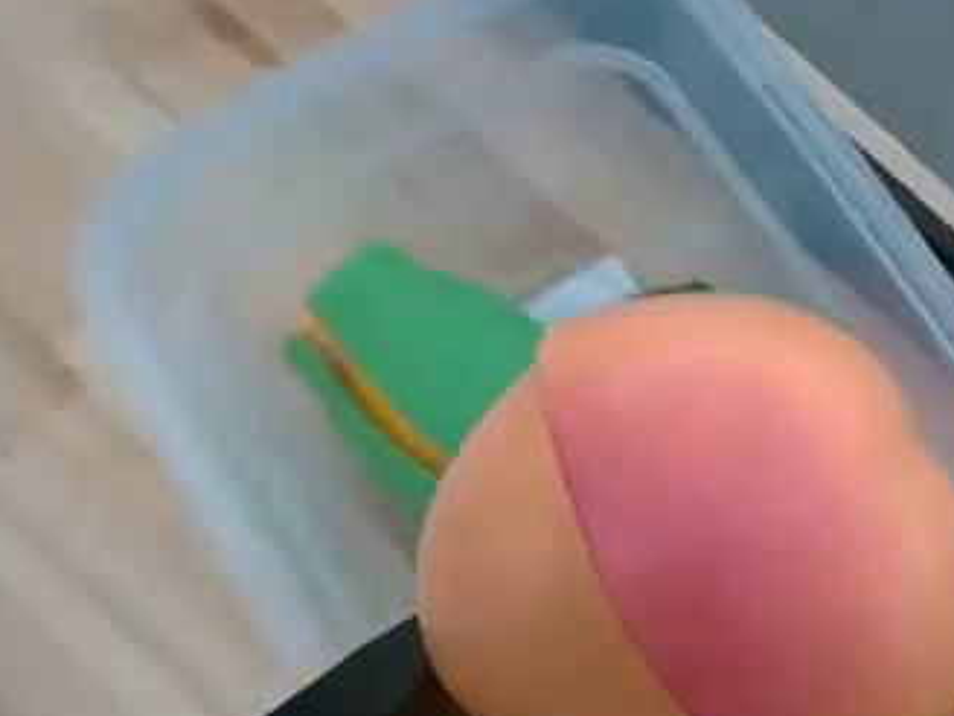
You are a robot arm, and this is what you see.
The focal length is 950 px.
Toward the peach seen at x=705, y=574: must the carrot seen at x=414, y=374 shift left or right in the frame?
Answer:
Right
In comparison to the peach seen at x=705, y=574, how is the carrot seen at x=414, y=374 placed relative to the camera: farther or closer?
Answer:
Farther
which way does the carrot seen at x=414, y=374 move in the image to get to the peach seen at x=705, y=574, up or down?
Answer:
Down
